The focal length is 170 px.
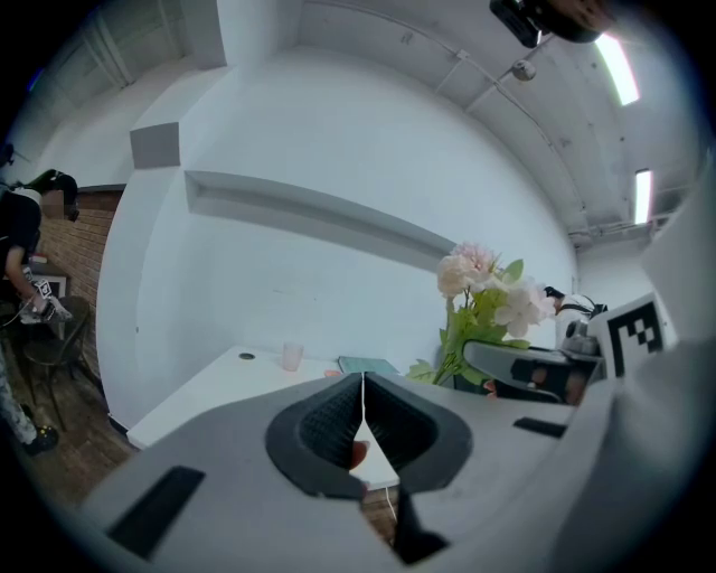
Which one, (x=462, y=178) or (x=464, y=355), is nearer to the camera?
(x=464, y=355)

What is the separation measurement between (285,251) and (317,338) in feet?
1.436

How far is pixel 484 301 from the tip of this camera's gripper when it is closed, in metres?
0.130

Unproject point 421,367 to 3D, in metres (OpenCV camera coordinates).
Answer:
(0.093, 0.124, 0.232)

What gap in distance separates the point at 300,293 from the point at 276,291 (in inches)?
4.29

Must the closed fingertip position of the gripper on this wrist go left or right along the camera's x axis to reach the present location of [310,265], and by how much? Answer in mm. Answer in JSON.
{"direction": "left", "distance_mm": 240}

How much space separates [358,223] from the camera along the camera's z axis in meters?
0.849

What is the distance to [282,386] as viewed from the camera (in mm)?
463

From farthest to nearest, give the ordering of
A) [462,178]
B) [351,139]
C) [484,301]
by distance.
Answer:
1. [462,178]
2. [351,139]
3. [484,301]

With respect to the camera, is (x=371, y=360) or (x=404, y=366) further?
(x=404, y=366)

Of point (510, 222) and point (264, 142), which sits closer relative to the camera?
point (264, 142)

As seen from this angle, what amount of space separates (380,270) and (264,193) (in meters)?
0.701

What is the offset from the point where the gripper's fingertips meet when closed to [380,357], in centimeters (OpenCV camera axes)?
(10.5, 32.9, 74.0)

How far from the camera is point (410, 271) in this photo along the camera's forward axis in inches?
36.13

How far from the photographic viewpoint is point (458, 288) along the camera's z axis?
6.16 inches

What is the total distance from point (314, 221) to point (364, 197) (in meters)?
0.268

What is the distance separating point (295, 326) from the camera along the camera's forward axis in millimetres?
742

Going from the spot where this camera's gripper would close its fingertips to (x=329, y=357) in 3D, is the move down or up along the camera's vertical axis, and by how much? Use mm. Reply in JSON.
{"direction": "down", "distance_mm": 298}

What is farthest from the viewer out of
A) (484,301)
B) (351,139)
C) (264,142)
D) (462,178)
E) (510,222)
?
(510,222)

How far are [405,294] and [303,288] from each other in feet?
1.745

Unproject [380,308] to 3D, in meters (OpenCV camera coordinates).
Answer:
(0.110, 0.118, 0.860)

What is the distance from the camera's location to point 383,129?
0.746 m

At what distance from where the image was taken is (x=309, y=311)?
0.762 meters

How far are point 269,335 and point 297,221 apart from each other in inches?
21.99

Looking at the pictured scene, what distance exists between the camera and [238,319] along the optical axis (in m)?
0.671

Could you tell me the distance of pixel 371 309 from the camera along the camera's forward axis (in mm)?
847

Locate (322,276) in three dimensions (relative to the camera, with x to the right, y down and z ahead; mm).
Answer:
(-175, -41, 787)
